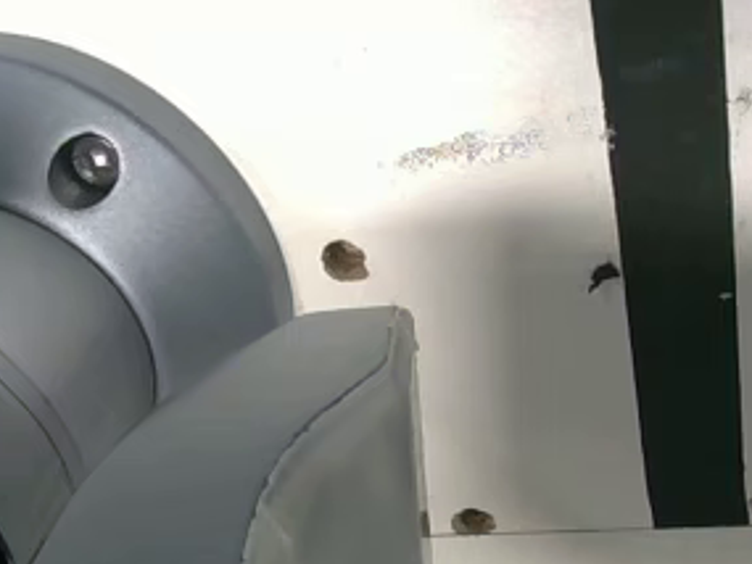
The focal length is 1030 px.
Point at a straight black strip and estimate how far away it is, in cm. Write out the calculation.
Position in the image: (666, 172)
Opposite edges: (610, 154), (728, 148)
Apparent size = √((728 − 610)² + (154 − 148)²) = 118 px
Real size ≈ 2.0 cm
Depth = focal length × real size / apparent size = 1030 × 2.0 / 118 = 17.5 cm
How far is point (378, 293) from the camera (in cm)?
20.3
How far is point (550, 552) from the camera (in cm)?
23.7
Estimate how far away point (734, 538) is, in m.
0.225
